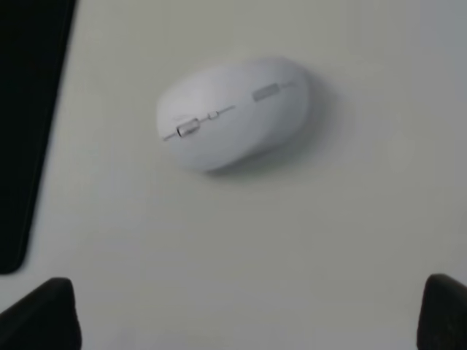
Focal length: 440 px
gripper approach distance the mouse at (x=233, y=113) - 167 mm
